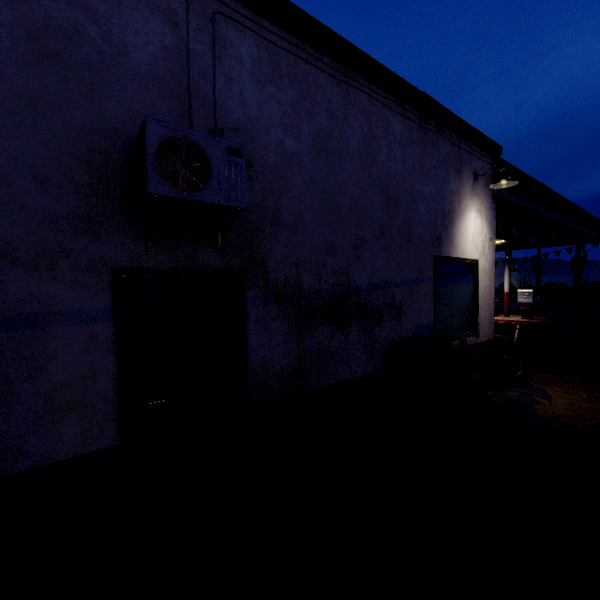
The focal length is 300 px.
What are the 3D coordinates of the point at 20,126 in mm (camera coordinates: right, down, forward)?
(-1882, -1170, 2018)

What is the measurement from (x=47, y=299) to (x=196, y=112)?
1.98 m

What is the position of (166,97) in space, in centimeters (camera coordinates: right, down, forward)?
(-114, -172, 256)

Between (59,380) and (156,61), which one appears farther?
(156,61)

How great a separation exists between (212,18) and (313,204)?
192cm

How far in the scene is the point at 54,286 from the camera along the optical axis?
7.05 ft

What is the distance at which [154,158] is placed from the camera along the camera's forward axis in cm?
213

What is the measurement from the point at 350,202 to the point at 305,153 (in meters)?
0.86

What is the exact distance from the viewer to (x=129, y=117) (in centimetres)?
240

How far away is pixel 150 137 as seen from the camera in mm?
2113

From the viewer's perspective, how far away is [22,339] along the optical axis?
2.05 metres

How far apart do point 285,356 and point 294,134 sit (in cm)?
250

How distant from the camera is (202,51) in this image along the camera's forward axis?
2729 mm

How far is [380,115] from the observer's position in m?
4.25

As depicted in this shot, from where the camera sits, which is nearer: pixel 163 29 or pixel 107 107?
pixel 107 107

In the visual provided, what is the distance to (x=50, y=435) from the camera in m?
2.15

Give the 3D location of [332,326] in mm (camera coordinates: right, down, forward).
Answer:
(409, 338, 3797)

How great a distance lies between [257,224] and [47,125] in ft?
5.67

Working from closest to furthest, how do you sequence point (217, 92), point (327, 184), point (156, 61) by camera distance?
point (156, 61), point (217, 92), point (327, 184)

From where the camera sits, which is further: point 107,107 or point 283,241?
point 283,241

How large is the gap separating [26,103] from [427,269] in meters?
5.13

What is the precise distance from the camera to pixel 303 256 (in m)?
3.49

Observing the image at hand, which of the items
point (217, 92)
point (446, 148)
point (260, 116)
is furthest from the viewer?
point (446, 148)
